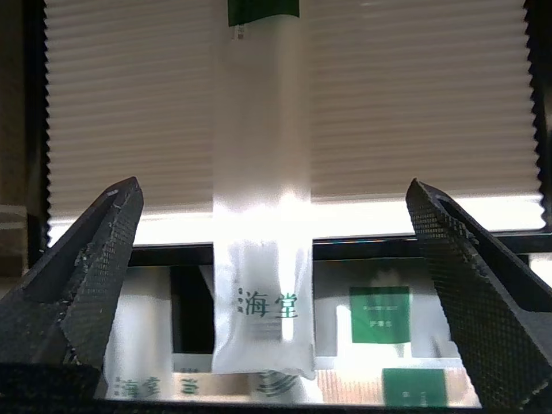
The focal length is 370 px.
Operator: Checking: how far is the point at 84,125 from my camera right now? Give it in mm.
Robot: approx. 153 millimeters
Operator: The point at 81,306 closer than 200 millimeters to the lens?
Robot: yes
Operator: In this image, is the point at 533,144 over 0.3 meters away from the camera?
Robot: no
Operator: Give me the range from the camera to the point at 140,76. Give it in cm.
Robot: approx. 15.2 centimeters
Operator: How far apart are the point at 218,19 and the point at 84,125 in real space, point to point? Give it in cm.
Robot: approx. 7.1 centimeters
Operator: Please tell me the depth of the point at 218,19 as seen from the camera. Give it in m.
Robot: approx. 0.149 meters
